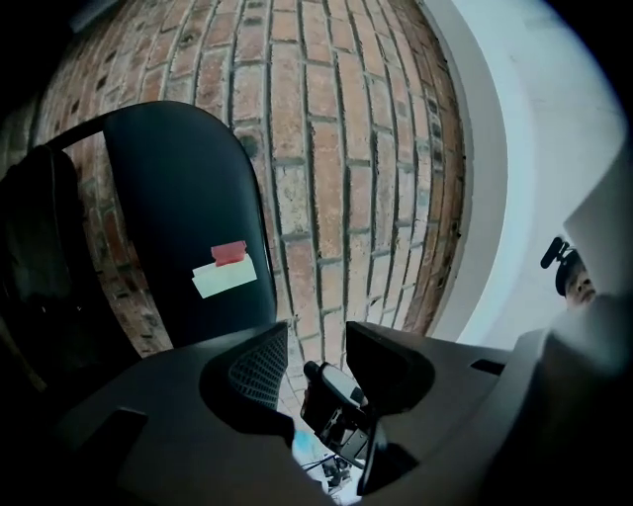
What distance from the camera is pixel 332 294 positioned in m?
0.30

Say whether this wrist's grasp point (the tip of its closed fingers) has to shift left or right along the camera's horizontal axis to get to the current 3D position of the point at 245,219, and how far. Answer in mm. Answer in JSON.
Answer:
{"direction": "left", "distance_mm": 96}

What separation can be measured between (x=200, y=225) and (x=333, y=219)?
19.4 centimetres

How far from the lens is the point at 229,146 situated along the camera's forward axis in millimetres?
146

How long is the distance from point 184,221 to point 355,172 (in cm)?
25.8

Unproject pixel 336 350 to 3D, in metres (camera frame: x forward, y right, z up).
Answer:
(0.368, 0.059, -0.278)

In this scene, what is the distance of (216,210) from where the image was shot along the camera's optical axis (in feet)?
0.51

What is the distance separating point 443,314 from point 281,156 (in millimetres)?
643

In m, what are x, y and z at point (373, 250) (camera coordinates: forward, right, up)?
(0.288, 0.116, 0.000)

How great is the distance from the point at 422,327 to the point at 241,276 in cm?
66.4

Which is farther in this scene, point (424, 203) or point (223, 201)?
point (424, 203)

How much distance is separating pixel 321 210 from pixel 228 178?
142 mm

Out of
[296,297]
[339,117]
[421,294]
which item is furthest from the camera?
[421,294]

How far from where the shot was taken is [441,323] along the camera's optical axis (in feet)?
1.32

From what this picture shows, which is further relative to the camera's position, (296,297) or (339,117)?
(296,297)

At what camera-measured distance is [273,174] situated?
0.655ft

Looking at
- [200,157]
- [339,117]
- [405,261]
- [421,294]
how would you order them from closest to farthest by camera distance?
1. [200,157]
2. [339,117]
3. [405,261]
4. [421,294]

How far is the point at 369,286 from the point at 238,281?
261mm

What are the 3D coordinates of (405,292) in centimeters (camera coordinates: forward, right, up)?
(36.5, 24.4, -11.4)

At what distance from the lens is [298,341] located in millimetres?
318

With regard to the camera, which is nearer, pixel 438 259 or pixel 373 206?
pixel 373 206

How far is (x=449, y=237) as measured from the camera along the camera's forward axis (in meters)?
0.35

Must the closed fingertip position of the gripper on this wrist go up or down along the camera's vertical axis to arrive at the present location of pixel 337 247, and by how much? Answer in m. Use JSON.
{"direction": "up", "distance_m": 0.059}

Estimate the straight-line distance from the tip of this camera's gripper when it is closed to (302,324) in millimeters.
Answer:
223

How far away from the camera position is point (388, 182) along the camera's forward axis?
251mm

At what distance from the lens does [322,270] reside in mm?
271

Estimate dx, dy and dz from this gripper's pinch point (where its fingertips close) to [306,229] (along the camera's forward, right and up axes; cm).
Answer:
(12.9, -2.3, 8.7)
